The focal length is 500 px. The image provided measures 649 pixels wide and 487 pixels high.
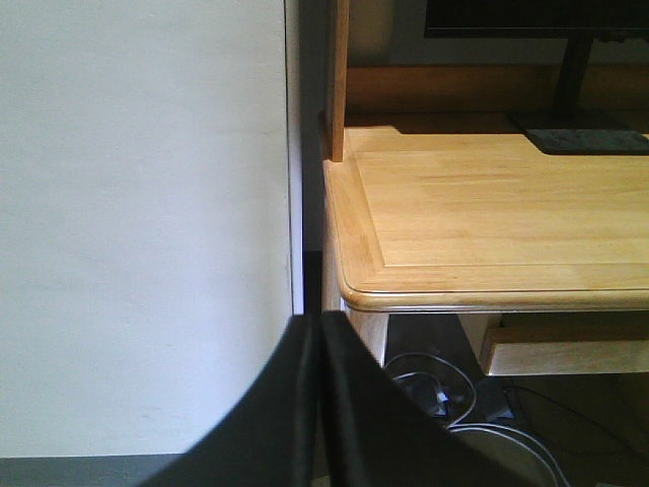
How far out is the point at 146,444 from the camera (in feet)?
3.222

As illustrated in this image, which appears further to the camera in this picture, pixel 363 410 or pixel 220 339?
pixel 220 339

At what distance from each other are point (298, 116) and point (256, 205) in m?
0.142

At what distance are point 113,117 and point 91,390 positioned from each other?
1.700 feet

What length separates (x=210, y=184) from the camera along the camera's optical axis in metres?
0.709

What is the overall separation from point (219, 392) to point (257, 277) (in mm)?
267

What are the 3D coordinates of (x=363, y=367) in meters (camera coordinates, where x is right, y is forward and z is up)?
(0.009, 0.089, -0.026)

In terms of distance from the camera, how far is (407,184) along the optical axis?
2.097 feet

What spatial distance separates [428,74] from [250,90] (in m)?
0.355

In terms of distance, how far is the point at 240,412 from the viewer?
0.258 ft

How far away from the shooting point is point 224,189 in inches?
28.07

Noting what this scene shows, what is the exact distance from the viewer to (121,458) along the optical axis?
39.38 inches

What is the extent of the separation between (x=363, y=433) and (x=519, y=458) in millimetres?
1255

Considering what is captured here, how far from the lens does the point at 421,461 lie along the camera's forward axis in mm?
62

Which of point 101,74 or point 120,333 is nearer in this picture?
point 101,74

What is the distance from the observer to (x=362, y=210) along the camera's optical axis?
579 millimetres

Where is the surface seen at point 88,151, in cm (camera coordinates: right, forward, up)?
(-30.1, 67.9, 9.4)

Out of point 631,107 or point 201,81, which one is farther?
point 631,107

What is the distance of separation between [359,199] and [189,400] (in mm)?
555

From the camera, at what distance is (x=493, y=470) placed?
0.060m

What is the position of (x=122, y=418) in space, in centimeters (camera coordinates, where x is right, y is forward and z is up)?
(-35.5, 94.2, -36.6)

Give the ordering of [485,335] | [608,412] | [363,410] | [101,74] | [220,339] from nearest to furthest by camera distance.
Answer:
1. [363,410]
2. [485,335]
3. [101,74]
4. [220,339]
5. [608,412]

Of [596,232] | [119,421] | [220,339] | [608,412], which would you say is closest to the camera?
[596,232]
